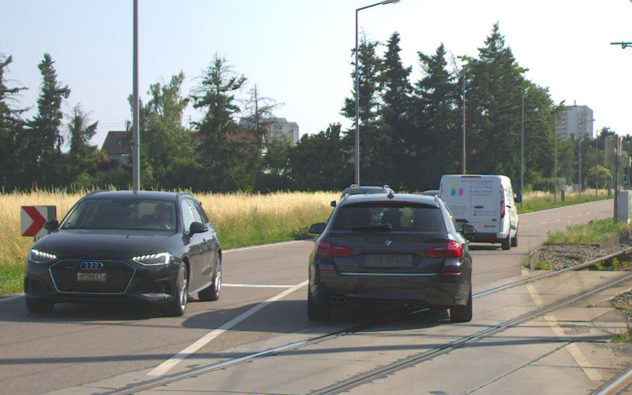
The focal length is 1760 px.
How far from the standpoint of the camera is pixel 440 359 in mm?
15546

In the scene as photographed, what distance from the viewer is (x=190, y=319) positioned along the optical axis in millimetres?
19575

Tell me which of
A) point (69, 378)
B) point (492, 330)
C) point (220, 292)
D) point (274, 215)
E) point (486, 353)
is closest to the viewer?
point (69, 378)

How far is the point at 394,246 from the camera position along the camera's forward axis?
61.1 feet

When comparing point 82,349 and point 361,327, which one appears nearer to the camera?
point 82,349

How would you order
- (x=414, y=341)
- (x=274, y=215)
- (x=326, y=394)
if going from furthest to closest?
(x=274, y=215)
(x=414, y=341)
(x=326, y=394)

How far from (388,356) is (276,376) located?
202 cm

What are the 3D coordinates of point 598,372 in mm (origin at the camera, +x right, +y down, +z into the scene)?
(2337, 1439, 14466)

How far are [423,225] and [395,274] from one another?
61cm

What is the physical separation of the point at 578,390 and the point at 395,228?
225 inches

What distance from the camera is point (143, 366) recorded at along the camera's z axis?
14.8 metres

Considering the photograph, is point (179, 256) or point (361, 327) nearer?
point (361, 327)

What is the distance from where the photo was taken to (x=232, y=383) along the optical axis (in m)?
13.7

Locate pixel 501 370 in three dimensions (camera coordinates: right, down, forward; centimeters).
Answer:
(155, 144, 1467)

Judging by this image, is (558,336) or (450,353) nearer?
(450,353)

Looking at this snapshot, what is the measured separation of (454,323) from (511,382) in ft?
19.3

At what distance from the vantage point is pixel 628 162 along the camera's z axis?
64.3m

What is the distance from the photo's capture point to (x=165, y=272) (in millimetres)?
20346

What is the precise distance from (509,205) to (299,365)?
30468 millimetres

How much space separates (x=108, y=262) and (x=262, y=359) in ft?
17.0

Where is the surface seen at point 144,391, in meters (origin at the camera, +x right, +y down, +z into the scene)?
(-1.28, 1.44, 13.18)

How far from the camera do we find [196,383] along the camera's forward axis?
1358cm

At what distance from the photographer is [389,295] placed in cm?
1852
